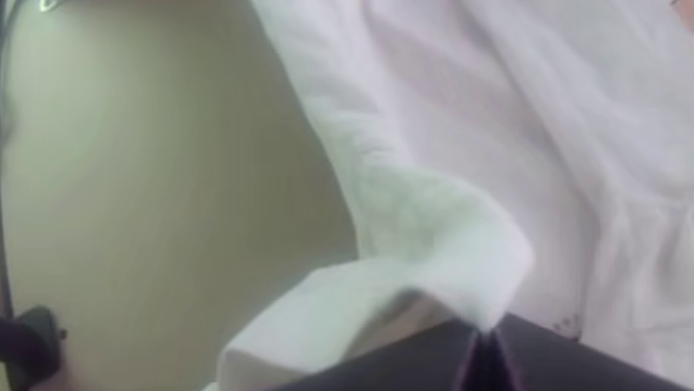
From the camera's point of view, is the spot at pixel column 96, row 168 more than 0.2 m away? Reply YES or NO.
YES
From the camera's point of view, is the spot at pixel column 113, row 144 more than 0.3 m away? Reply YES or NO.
YES
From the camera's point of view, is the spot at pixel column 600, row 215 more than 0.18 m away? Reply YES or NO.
YES
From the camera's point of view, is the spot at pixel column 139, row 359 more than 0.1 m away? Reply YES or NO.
YES
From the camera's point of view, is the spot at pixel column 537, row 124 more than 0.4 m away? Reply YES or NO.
NO
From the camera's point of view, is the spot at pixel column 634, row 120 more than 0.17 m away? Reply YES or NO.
YES
